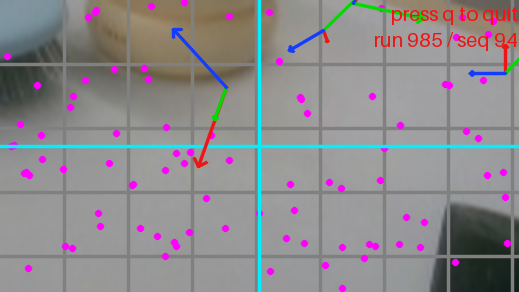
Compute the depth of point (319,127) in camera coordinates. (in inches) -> About 12 inches.
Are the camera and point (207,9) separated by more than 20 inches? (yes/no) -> No.
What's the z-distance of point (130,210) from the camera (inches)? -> About 9 inches.
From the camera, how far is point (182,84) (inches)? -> About 13 inches.
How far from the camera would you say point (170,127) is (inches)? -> About 11 inches.
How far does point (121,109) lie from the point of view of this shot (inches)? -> About 11 inches.
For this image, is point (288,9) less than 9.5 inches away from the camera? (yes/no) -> No.
